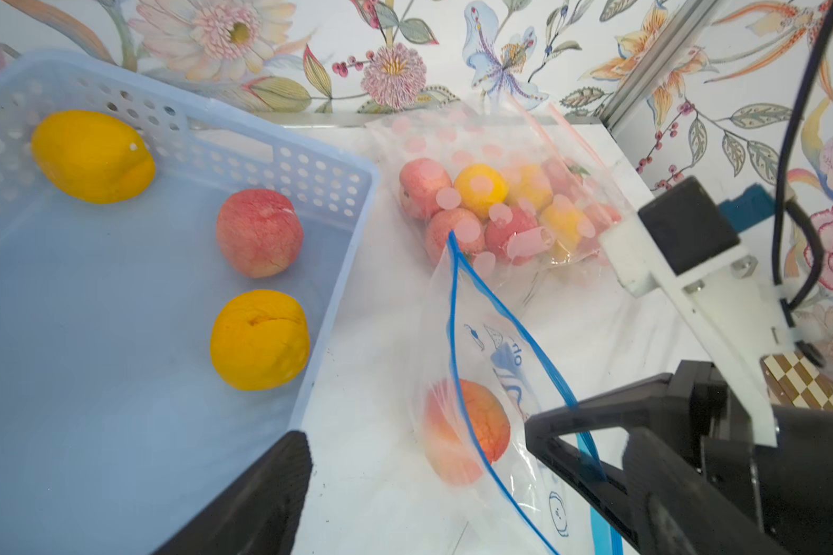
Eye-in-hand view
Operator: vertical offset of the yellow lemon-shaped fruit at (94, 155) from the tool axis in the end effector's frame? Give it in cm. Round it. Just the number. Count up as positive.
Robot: 3
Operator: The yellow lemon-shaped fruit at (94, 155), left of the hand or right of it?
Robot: left
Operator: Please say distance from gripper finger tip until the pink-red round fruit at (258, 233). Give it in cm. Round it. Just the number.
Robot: 25
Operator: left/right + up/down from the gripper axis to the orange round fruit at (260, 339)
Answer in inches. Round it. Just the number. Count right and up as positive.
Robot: -5, -3
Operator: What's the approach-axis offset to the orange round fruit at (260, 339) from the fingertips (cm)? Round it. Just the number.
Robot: 12
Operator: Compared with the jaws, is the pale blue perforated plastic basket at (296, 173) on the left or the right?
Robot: left
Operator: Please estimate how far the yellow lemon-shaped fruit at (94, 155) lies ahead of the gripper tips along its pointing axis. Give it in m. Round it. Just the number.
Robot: 0.19
